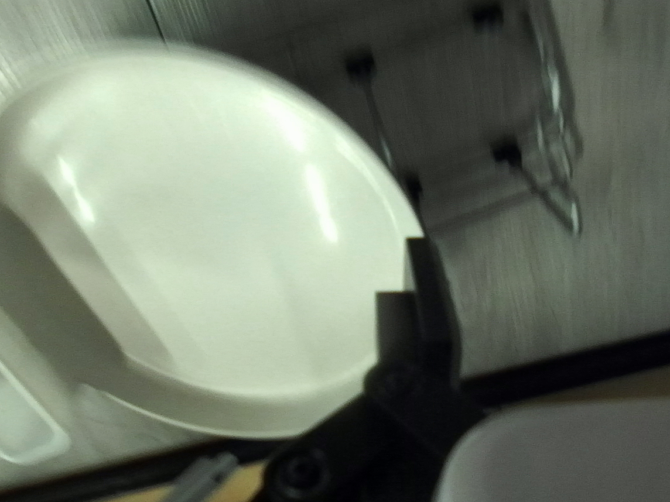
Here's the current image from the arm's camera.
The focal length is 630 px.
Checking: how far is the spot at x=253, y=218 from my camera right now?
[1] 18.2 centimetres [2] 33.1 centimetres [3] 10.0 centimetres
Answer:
[2] 33.1 centimetres
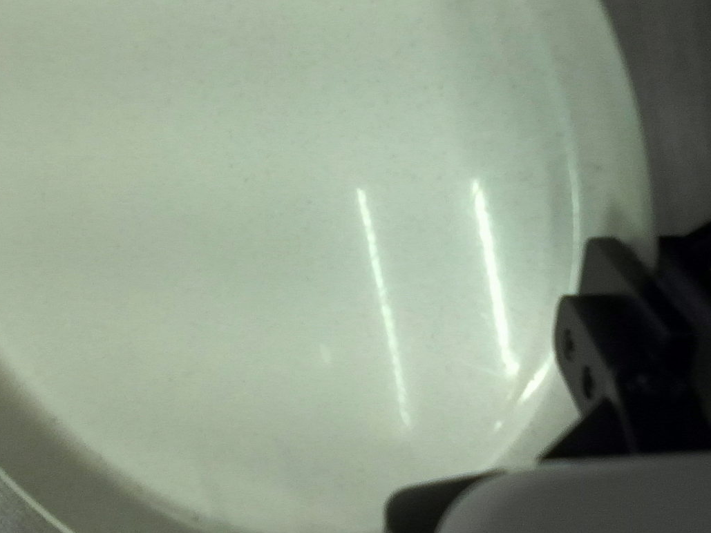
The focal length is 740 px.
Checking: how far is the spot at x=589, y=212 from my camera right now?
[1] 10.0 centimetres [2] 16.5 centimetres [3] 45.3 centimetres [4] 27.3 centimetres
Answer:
[2] 16.5 centimetres
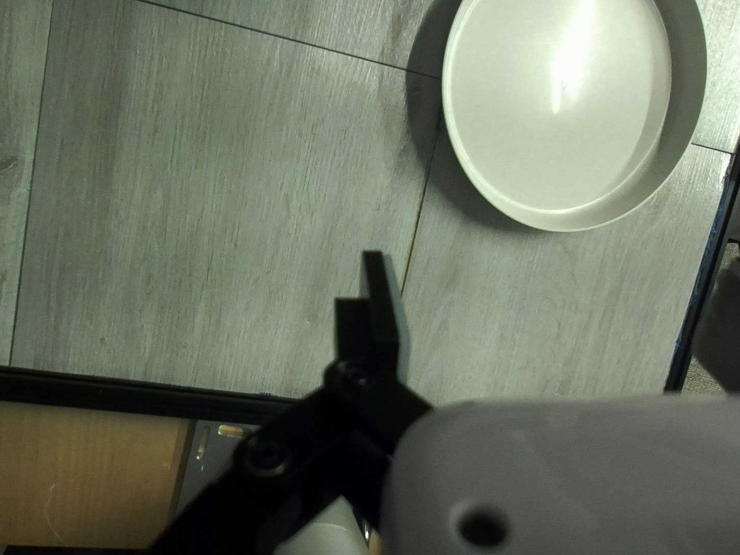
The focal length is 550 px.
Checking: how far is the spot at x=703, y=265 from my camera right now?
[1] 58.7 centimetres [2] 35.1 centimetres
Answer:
[1] 58.7 centimetres
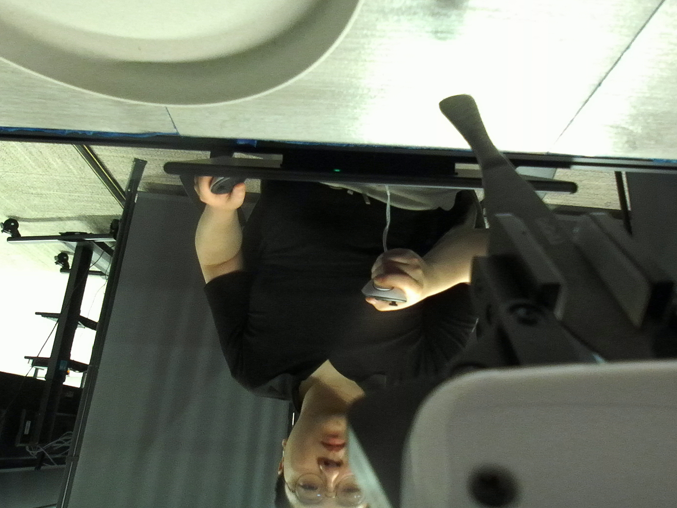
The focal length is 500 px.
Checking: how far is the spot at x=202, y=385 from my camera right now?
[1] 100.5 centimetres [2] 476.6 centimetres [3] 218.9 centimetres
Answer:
[3] 218.9 centimetres
